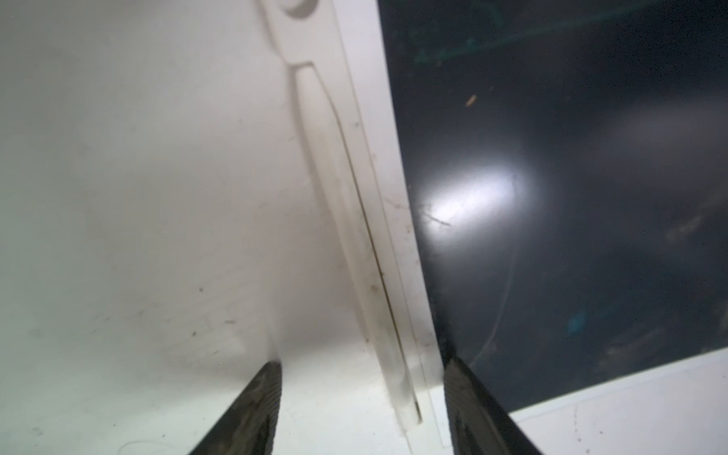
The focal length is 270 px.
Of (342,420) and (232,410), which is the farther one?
(342,420)

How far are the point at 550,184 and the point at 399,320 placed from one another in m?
0.054

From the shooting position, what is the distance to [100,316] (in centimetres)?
7.5

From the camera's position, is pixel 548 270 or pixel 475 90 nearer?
pixel 475 90

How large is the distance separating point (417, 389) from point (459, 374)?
0.061ft

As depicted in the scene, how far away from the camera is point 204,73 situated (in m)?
0.053

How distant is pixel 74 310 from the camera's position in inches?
2.89

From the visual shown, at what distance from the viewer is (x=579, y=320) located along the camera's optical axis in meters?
0.091

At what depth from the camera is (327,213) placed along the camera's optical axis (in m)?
0.066

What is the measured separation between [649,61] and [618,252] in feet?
0.159

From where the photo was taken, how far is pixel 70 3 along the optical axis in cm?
4.7

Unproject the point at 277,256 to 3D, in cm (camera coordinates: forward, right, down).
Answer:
(7.1, -2.3, 0.7)

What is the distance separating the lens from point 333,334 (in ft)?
0.273

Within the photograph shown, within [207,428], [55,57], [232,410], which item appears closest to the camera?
[55,57]

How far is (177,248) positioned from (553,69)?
9.7cm

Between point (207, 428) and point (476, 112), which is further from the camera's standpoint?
point (207, 428)

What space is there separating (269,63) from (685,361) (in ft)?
0.555

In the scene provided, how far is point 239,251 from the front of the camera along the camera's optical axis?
0.070 metres

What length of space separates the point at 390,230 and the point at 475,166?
2.6cm

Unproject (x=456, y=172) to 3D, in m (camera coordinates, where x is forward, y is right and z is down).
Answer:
(0.067, 0.023, -0.013)

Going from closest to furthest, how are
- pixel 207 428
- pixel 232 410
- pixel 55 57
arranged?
pixel 55 57, pixel 232 410, pixel 207 428

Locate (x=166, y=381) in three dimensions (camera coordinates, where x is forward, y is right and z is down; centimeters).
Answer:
(8.7, -6.3, 4.6)

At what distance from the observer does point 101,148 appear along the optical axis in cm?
5.7
